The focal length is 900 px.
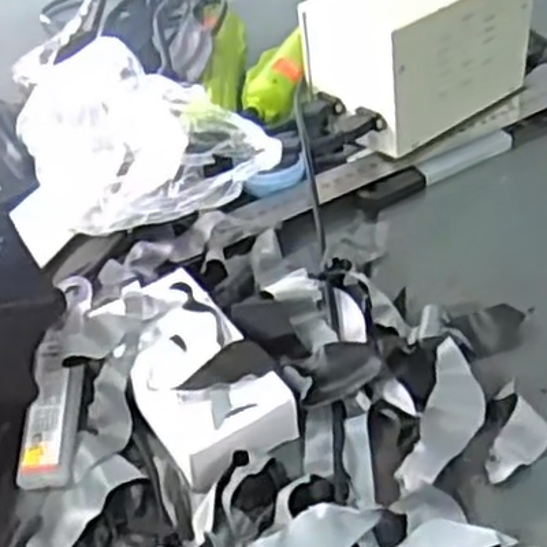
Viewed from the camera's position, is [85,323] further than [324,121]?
No

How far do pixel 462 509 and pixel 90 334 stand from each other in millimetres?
220

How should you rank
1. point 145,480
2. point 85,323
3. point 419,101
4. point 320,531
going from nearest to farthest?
point 320,531 → point 145,480 → point 85,323 → point 419,101

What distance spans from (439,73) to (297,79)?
0.108m

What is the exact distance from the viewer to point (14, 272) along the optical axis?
0.490 m

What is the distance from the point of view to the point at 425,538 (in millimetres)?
428

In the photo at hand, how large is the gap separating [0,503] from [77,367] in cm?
7.9

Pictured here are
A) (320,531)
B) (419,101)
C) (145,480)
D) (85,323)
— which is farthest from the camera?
(419,101)

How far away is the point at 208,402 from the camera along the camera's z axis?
45.8 centimetres

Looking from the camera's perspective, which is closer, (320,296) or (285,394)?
(285,394)

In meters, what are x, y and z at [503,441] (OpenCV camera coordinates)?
(0.120, 0.087, 0.462)

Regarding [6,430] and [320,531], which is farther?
[6,430]

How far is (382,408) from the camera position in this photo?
0.480 metres

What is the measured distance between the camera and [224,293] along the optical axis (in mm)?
534

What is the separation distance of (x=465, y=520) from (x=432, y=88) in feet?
0.999

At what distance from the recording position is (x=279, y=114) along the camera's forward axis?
2.132 ft

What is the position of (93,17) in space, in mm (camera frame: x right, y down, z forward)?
(-148, -212, 749)

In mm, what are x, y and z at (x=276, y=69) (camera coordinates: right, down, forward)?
(3, -152, 667)

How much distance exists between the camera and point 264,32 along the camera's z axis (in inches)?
32.81

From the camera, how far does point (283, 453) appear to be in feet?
1.570

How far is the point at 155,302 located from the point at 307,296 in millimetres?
89

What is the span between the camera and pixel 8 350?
475 mm

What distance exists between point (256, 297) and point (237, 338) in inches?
1.91
